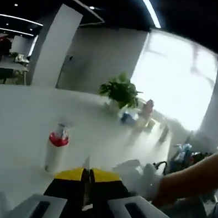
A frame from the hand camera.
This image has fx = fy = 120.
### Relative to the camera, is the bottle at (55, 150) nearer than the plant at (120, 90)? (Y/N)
Y

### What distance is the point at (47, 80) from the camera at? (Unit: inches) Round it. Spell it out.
ninety-seven inches

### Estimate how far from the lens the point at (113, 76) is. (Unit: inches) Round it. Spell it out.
one hundred one inches

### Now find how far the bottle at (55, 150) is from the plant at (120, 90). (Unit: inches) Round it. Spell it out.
thirty-four inches

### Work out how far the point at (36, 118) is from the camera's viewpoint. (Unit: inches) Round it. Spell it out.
nineteen inches

